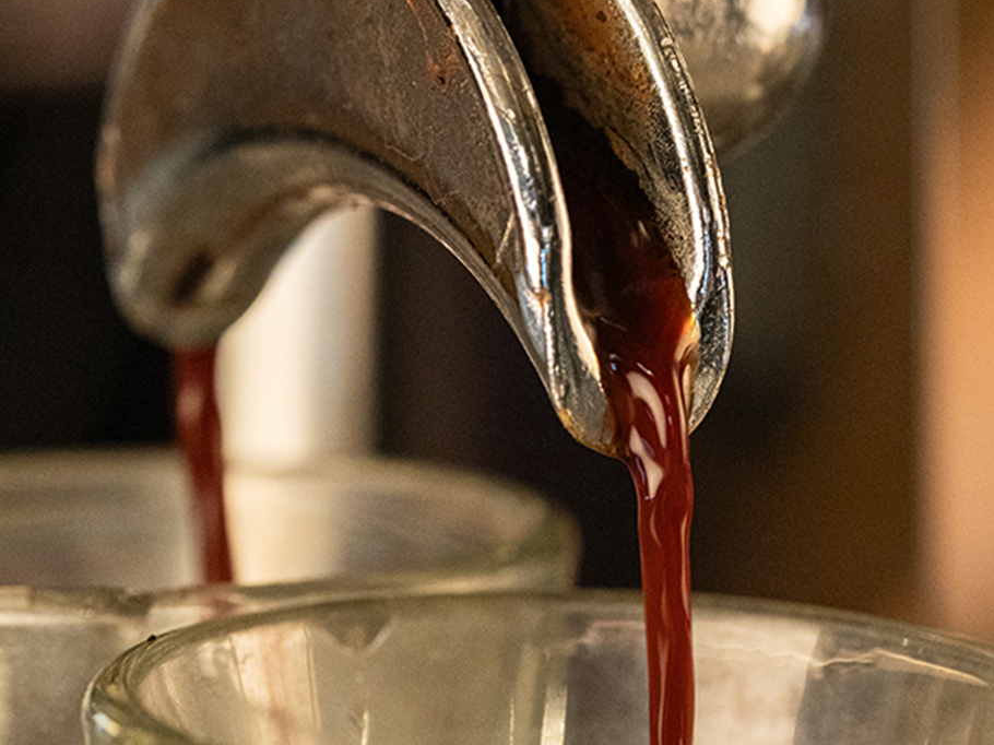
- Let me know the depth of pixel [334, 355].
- The depth is 26.4 centimeters.
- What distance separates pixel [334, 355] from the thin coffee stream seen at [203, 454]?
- 7.5 centimeters or so.
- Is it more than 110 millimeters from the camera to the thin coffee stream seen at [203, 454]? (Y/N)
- Y
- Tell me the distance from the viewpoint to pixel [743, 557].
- 20.6 centimeters or so.
